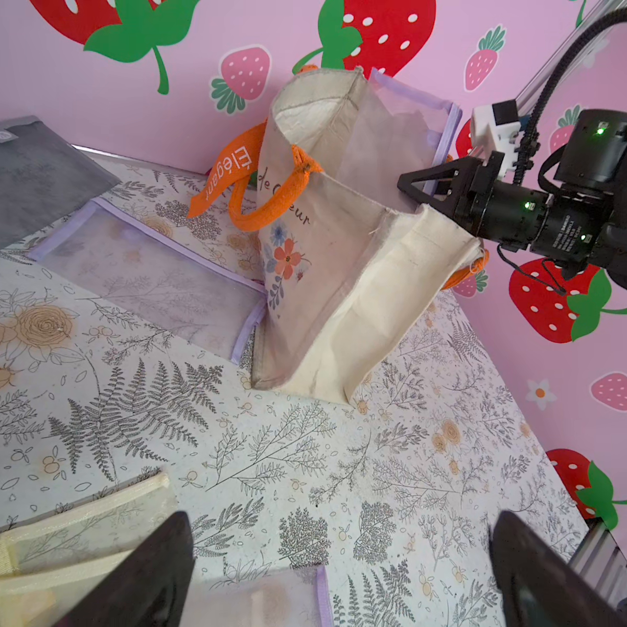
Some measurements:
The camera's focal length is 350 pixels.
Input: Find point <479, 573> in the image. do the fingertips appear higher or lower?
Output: In the image, the fingertips appear higher than point <479, 573>.
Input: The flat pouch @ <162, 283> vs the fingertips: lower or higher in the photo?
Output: The flat pouch @ <162, 283> is higher in the photo.
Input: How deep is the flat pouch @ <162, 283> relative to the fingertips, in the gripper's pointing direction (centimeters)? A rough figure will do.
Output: Still 33 centimeters.
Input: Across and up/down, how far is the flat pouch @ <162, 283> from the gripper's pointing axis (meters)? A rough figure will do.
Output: Move 0.22 meters left and 0.06 meters down.
